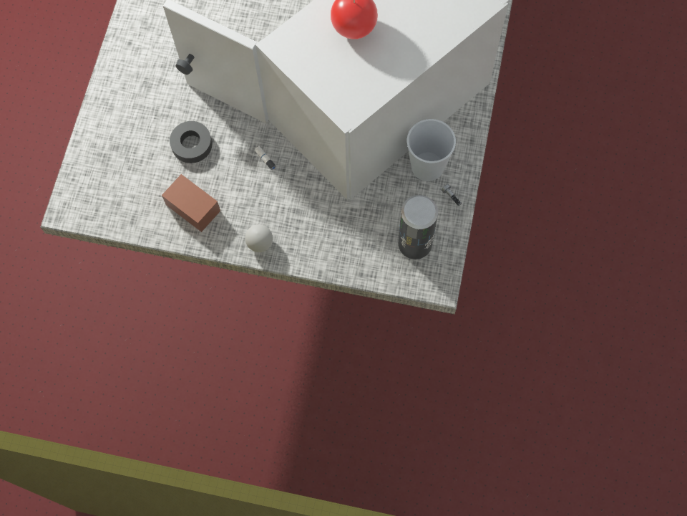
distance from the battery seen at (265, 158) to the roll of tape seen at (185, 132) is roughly 0.14 metres
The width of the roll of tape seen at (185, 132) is 0.06 metres.
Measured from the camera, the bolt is 1.60 metres away.
